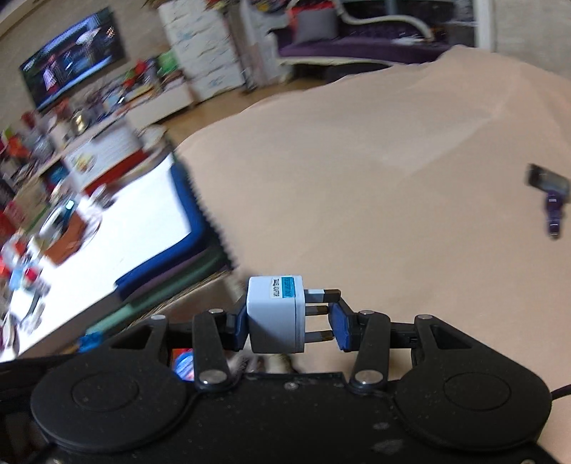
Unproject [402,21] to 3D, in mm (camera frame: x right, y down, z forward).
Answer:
(831, -1623, 1402)

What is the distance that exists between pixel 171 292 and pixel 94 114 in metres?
2.864

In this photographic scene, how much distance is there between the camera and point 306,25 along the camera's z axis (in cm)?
172.5

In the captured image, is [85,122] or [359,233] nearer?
[359,233]

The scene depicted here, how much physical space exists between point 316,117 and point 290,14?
2.172m

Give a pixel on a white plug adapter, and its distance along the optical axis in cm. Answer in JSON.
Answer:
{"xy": [274, 314], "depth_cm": 11.1}

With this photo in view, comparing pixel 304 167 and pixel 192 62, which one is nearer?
pixel 304 167

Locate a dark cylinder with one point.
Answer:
(548, 180)

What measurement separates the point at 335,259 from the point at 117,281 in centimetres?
42.4

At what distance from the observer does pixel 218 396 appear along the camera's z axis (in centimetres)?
5.0

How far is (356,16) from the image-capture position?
1.698 meters

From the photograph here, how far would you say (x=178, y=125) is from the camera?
2.092 metres

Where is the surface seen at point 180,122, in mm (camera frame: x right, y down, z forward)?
(-1023, -1028, 2120)

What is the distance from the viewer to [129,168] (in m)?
0.730

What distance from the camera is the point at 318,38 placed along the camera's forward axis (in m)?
1.724

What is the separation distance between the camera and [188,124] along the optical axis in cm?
204.1

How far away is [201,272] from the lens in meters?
0.486

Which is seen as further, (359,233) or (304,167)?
(304,167)

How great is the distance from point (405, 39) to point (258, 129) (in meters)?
1.394
